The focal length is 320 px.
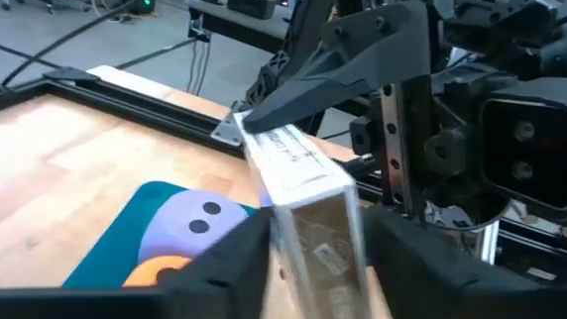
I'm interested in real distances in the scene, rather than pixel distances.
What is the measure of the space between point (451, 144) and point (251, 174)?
14.95 inches

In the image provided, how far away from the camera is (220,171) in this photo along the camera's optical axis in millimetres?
485

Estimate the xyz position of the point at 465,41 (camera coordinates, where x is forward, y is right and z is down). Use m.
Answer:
(0.188, 0.108, -0.070)

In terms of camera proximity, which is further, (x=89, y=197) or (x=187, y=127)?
(x=187, y=127)

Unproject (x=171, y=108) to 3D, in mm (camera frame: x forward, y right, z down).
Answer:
(568, -197, -90)

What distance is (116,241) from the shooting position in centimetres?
25.3

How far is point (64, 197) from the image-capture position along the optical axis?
359mm

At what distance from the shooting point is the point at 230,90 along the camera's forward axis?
2928mm

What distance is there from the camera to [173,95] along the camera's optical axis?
64.3cm

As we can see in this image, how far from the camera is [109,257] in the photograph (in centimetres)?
24.1

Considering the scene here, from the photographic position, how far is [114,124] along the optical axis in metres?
0.507

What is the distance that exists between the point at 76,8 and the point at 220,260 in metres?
4.713

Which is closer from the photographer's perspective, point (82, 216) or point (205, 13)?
point (82, 216)

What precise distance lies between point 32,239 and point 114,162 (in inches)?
5.74

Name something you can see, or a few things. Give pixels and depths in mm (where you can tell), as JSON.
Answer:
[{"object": "purple die", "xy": [197, 220], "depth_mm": 276}, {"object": "clear-cased card deck", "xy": [308, 212]}]

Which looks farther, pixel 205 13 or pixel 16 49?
pixel 16 49

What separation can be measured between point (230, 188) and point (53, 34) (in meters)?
3.480

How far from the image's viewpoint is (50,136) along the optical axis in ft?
1.441
